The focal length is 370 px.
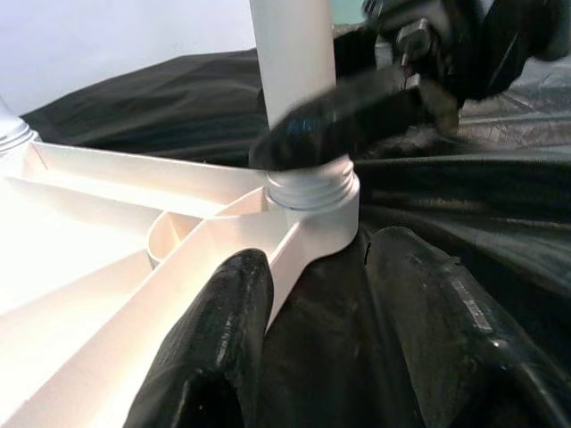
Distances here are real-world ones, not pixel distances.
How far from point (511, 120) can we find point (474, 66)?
0.148m

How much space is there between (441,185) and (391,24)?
4.18 inches

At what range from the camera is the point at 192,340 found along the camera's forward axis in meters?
0.061

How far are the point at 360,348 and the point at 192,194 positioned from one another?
0.147 meters

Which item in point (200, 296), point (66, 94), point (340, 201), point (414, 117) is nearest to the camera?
point (200, 296)

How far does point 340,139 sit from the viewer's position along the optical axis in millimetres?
138

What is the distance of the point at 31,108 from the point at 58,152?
260mm

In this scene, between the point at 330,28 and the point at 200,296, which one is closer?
the point at 200,296

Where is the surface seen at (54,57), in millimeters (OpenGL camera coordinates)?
(-307, 205, -479)

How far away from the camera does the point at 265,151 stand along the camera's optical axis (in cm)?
15.5

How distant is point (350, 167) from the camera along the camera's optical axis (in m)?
0.174

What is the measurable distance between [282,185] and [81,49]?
1.574 feet

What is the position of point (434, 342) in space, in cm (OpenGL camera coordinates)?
(2.7, -2.4, -6.8)

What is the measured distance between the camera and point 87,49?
503 mm

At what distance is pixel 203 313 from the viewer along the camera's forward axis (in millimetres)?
66

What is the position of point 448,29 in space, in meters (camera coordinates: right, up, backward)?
(0.060, 0.069, -0.137)

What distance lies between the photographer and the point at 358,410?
0.130 meters

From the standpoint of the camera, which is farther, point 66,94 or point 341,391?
point 66,94

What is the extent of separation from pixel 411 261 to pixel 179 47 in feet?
1.879

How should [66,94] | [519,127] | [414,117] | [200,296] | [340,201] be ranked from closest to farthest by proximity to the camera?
[200,296]
[414,117]
[340,201]
[519,127]
[66,94]

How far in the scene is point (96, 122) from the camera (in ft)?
1.260

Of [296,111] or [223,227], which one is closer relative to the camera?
[296,111]

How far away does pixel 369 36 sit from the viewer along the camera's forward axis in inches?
6.01
